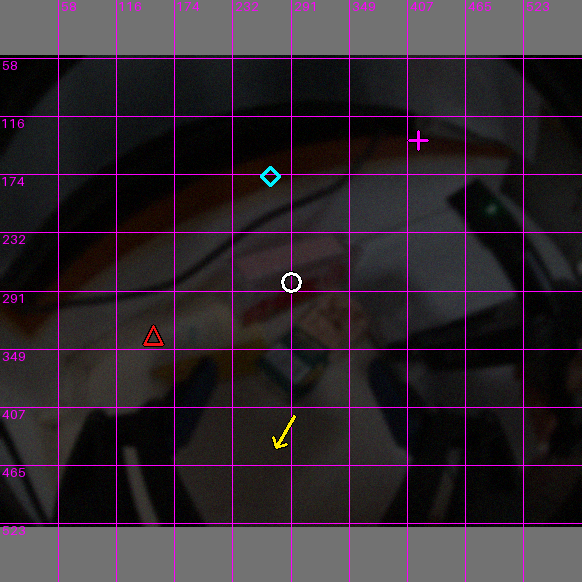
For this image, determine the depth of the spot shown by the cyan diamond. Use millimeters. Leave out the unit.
168

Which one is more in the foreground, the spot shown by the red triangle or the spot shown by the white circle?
spot shown by the white circle

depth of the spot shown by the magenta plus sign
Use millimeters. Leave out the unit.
176

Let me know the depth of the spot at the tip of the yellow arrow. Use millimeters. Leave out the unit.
170

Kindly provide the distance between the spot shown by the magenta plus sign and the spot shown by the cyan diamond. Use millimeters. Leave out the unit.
182

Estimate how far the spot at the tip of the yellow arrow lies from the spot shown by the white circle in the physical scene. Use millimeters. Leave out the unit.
148

